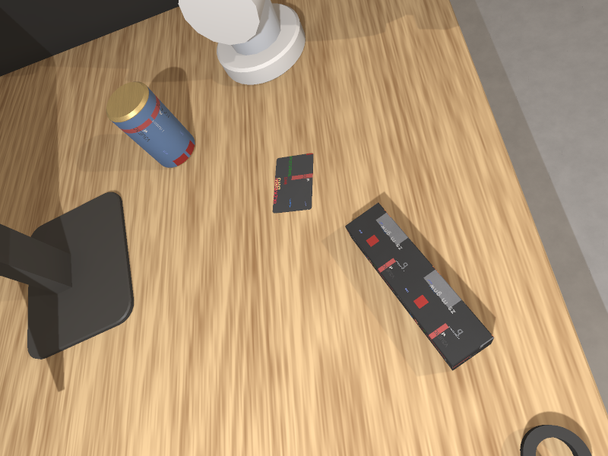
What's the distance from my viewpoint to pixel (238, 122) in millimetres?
The distance between the camera and pixel (238, 122) comes out to 639 mm.
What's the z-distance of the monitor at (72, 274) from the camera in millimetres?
The camera depth at the monitor at (72, 274) is 606 mm.
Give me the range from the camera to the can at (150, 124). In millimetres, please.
The distance from the camera to the can at (150, 124) is 559 mm.
